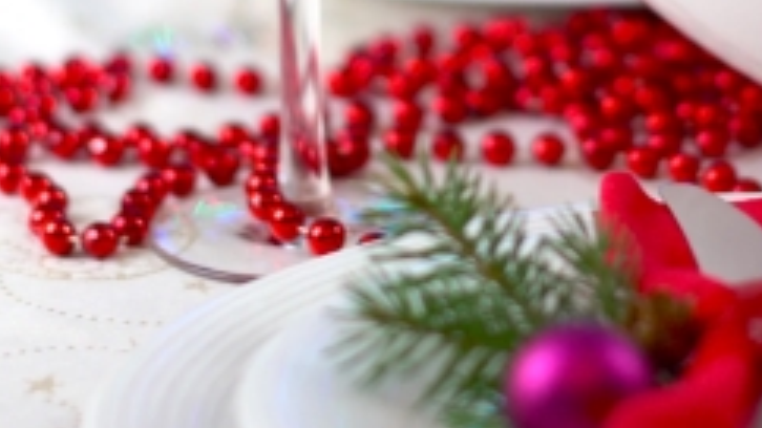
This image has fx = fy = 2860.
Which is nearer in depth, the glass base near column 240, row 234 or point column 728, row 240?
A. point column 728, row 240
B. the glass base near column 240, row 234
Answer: A
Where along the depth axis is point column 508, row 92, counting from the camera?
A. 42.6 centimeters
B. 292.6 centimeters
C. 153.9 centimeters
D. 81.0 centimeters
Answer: D
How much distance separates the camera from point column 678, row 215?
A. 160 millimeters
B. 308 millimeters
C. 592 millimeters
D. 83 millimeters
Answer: C
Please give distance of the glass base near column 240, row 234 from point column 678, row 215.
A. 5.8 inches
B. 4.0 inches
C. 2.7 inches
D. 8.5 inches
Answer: A
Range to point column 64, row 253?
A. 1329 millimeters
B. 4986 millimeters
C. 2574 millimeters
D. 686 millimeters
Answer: D
